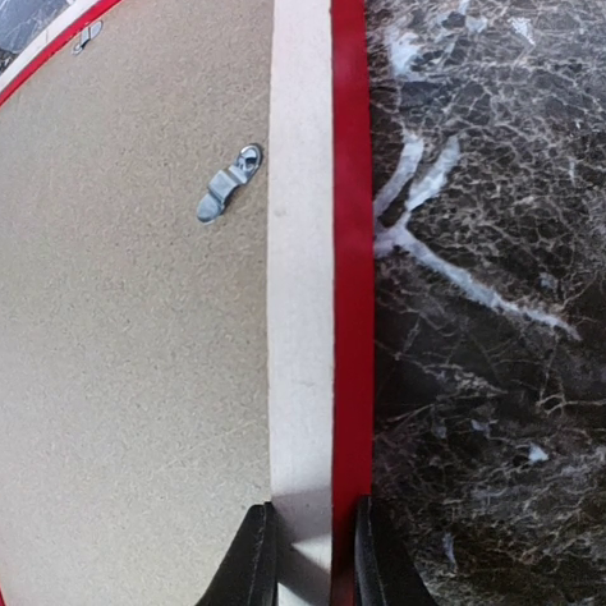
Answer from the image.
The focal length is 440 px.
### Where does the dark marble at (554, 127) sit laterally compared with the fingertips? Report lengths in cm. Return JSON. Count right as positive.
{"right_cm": 5.1}

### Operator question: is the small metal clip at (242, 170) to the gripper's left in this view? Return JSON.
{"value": true}

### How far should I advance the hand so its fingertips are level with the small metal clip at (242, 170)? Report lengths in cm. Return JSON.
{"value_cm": 5.2}

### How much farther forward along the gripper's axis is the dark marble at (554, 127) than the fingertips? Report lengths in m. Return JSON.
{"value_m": 0.025}

